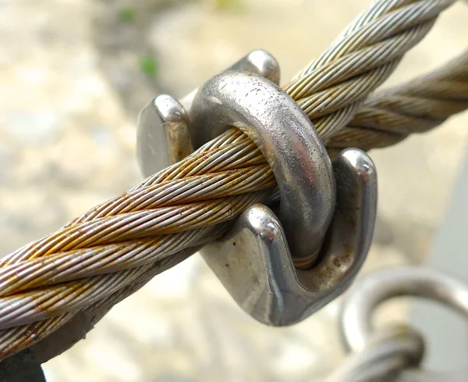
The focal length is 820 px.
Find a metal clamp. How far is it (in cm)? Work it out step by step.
Pixel: (300, 205)
Edge pixels: (251, 74), (314, 311)
Span in pixels = √((314 − 251)² + (311 − 74)²) = 245 px
Real span ≈ 3.9 cm
Depth = focal length × real span ÷ span in pixels = 820 × 3.9 ÷ 245 = 13.1 cm
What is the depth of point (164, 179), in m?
0.13
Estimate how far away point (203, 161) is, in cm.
12.9
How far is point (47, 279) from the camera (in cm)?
11.9
